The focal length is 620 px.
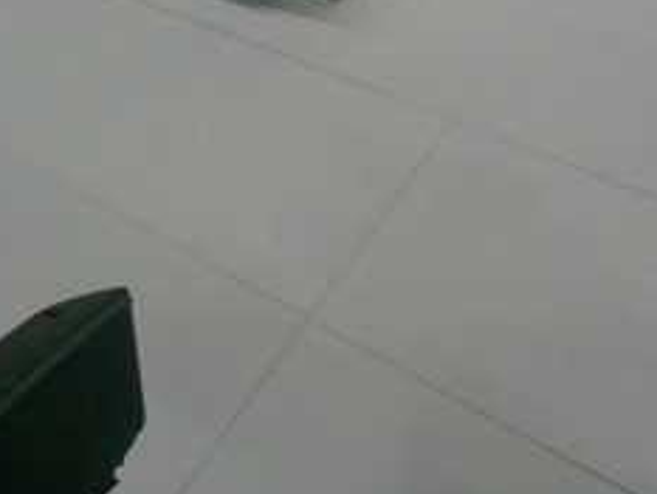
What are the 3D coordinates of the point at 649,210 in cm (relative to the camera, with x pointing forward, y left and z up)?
(19.3, -10.6, 1.2)

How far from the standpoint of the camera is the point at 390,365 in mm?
177

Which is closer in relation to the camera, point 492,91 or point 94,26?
point 492,91

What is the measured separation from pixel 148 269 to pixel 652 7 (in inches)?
8.77

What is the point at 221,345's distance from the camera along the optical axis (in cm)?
18.8

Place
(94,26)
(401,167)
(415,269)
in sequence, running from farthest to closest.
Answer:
(94,26)
(401,167)
(415,269)

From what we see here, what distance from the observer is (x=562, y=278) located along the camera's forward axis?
0.18 m

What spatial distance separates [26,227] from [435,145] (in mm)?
146

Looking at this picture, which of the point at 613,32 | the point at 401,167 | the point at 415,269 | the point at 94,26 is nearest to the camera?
the point at 415,269

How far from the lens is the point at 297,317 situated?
0.622 feet

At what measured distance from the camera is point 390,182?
21.3cm

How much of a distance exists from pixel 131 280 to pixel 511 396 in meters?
0.12

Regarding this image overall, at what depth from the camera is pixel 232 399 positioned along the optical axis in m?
0.18

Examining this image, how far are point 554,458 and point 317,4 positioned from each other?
207 mm

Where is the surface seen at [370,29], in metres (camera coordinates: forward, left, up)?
(0.257, -0.018, 0.089)

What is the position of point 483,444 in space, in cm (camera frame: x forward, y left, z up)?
(16.1, -4.2, -5.4)

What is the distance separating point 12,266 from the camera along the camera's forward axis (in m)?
0.21

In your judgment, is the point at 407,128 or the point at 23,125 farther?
the point at 23,125

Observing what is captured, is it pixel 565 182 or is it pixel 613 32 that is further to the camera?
pixel 613 32

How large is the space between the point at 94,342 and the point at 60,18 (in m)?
0.25

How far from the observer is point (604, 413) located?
16.0 cm

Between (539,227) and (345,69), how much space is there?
4.02 inches

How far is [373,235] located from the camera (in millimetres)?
202
